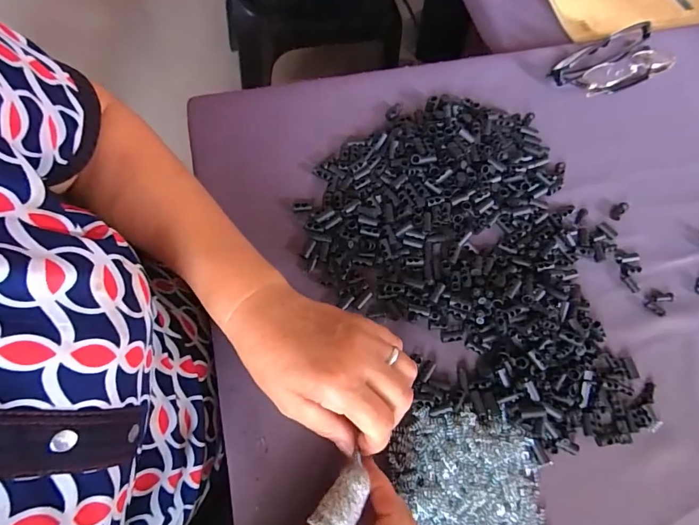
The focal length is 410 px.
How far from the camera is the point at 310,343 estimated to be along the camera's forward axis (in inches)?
9.84

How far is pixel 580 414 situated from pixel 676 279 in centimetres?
16.8

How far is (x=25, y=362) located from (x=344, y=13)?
795mm

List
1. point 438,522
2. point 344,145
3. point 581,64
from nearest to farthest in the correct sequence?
1. point 438,522
2. point 344,145
3. point 581,64

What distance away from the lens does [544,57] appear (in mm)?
461

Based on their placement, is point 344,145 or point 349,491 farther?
point 344,145

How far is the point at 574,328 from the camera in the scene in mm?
331

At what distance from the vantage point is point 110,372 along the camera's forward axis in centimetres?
21.2

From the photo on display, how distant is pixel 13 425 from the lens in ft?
0.59

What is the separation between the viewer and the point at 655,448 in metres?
0.32

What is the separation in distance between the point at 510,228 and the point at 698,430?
221 millimetres

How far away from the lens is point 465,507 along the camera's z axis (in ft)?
0.95

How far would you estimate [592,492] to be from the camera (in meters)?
0.31

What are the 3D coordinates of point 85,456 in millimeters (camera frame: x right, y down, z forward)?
(-132, 97, 203)

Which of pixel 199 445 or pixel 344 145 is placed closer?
pixel 199 445

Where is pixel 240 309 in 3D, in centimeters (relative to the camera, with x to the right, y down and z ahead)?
(-7.2, 3.1, 27.0)

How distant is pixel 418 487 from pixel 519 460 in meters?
0.08

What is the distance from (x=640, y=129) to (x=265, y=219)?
1.326 feet

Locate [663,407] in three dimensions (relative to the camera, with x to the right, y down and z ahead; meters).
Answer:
(0.260, 0.119, 0.335)

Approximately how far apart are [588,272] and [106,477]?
0.39m

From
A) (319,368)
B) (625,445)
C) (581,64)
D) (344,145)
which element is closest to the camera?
(319,368)

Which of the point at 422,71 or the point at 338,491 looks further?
the point at 422,71

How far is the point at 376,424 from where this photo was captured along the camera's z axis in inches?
9.61
